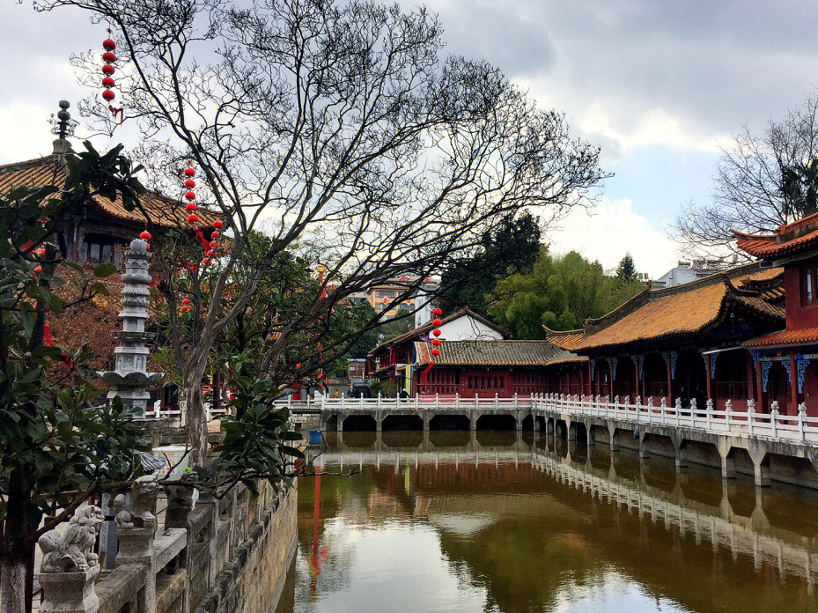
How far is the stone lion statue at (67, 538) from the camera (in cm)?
306.8
